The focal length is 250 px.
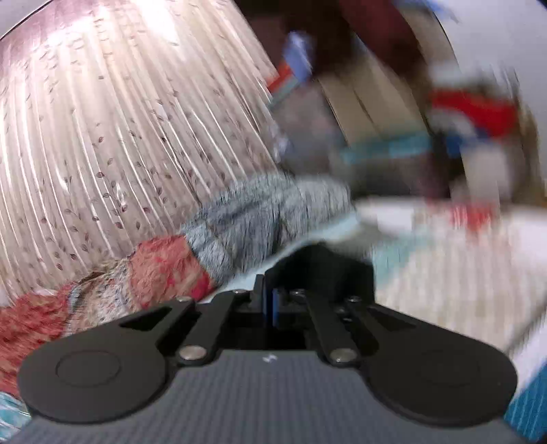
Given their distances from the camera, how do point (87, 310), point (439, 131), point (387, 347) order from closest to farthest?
point (387, 347) → point (439, 131) → point (87, 310)

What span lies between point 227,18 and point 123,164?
1.057 meters

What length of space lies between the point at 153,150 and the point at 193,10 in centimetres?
93.8

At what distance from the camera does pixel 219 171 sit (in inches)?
50.52

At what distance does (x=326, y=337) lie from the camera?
0.062m

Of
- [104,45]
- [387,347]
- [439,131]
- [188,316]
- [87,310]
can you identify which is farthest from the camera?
[104,45]

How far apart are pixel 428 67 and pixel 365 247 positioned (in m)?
0.453

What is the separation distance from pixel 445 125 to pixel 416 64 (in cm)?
16.1

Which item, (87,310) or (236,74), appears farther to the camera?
(236,74)

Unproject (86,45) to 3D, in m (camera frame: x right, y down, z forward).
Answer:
(-1.142, -1.101, 1.011)

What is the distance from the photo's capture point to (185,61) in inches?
45.78

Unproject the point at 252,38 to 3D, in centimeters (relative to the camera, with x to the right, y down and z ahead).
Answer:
(-8.5, -104.1, 119.3)

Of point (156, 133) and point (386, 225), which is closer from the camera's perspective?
point (386, 225)

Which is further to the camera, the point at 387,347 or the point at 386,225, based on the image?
the point at 386,225

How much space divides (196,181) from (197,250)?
27.61 inches

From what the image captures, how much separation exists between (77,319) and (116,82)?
4.084ft

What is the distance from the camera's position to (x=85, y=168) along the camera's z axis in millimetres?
1160

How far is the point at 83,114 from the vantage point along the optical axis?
1105mm

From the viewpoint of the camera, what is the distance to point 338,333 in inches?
2.53

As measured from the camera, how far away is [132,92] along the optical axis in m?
1.150

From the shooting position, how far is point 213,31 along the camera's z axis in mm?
1165

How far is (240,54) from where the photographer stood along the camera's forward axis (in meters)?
1.197

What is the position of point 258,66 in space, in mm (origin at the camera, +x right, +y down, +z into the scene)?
(-45, -839, 1218)
